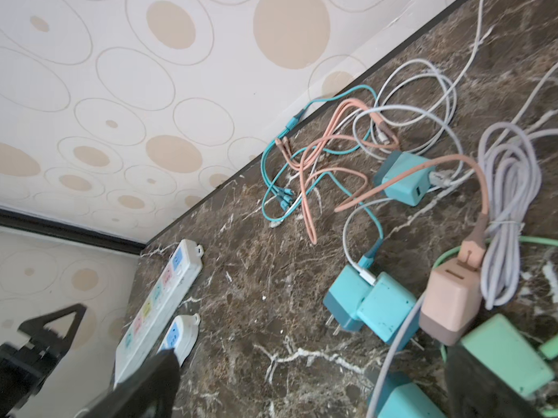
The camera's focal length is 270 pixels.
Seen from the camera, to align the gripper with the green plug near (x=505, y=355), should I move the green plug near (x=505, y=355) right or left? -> left
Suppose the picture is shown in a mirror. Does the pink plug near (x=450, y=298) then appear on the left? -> yes
